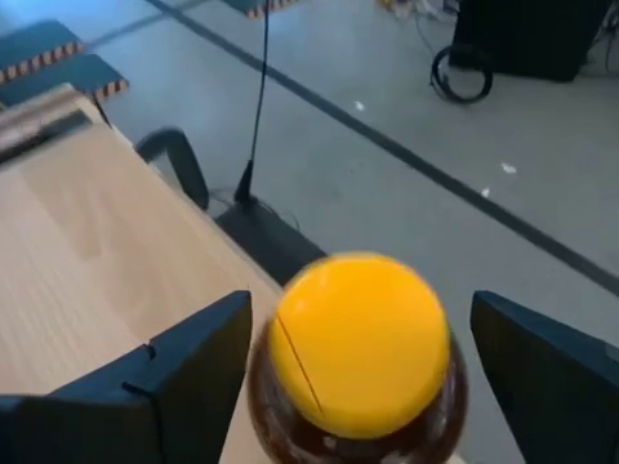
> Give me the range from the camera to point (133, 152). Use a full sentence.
The scene depth at point (133, 152) is 0.36 m.
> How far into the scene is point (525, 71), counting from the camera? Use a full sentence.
The depth of point (525, 71) is 1.89 m.
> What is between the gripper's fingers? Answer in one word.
Bottle
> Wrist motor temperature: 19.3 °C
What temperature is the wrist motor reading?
The wrist motor is reading 19.3 °C.
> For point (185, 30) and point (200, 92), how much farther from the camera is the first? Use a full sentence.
The camera's distance to point (185, 30) is greater than its distance to point (200, 92) by 0.39 m.
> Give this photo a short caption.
Gripper around a capped bottle
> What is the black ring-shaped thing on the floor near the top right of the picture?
It looks like a coiled black cable or hose.
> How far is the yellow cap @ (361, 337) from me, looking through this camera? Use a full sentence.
Relative to the camera, the yellow cap @ (361, 337) sits at a depth of 0.09 m.
